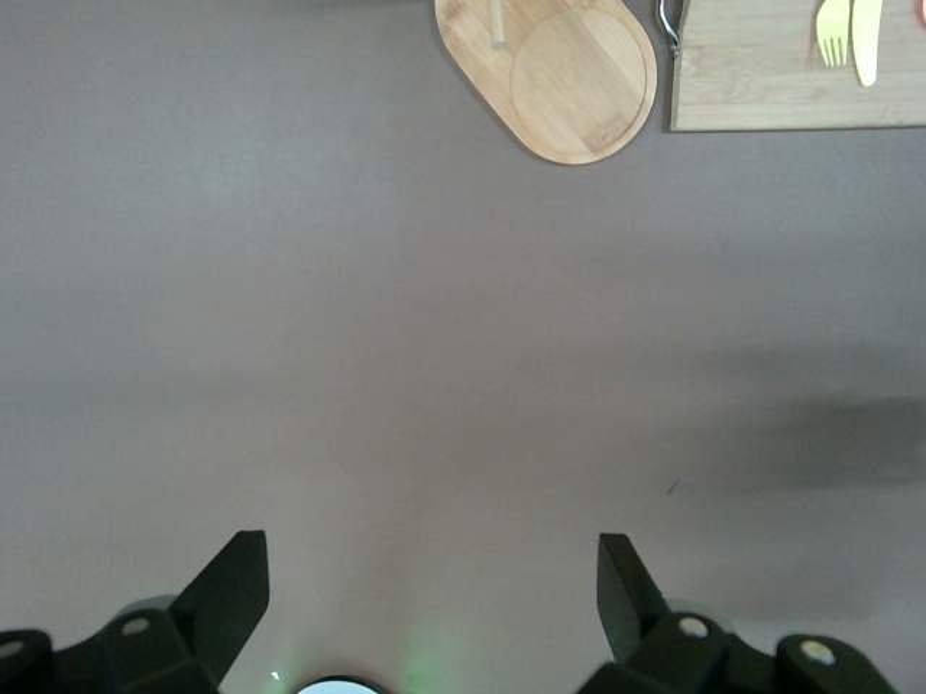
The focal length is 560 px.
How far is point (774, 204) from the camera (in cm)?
52.1
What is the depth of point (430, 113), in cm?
50.7
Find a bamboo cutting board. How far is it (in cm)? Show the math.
Pixel: (565, 68)
Edges: (470, 82), (656, 82)
Span in the image = 656 - 470 = 186 px
Real span ≈ 16.2 cm
Distance from the camera = focal length × real span / span in the image = 560 × 16.2 / 186 = 48.8 cm
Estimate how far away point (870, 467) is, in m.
0.589
